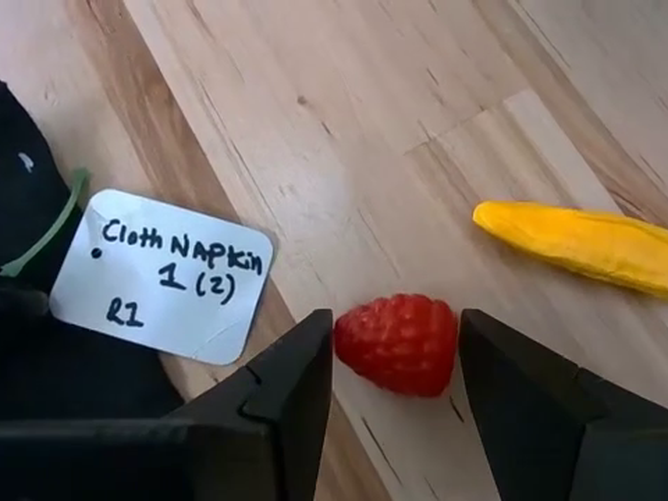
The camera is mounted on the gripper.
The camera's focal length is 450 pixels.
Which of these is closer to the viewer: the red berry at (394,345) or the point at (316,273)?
The red berry at (394,345).

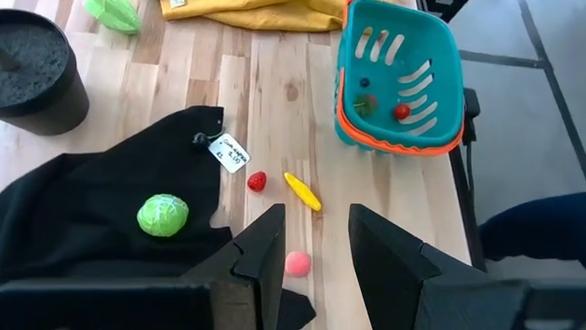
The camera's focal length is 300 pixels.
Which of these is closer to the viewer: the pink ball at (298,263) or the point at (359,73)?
The pink ball at (298,263).

